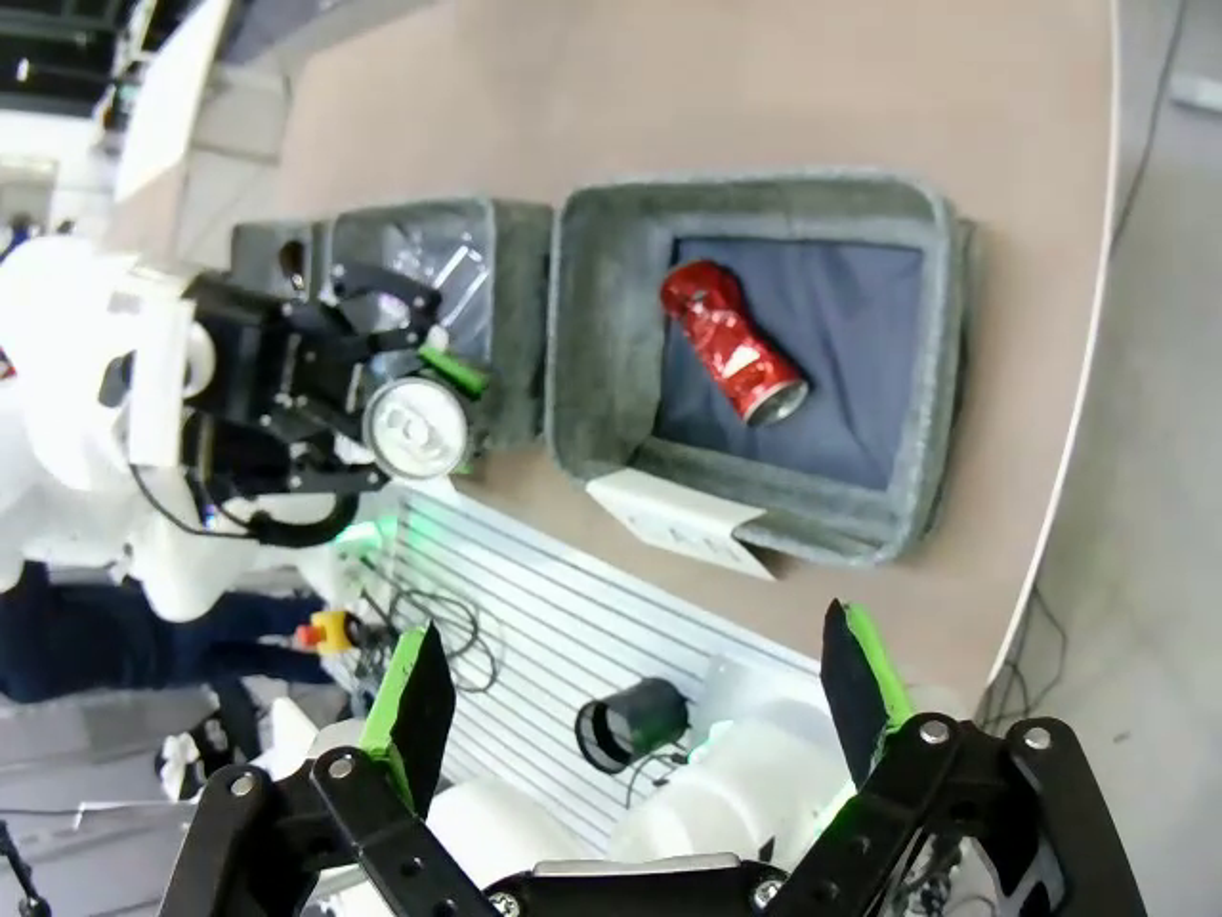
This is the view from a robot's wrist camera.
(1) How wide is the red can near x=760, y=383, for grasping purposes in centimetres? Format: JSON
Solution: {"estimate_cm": 4.3}
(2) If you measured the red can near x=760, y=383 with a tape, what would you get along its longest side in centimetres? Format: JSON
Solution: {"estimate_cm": 13.2}
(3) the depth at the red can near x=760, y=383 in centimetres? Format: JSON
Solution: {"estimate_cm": 45.8}
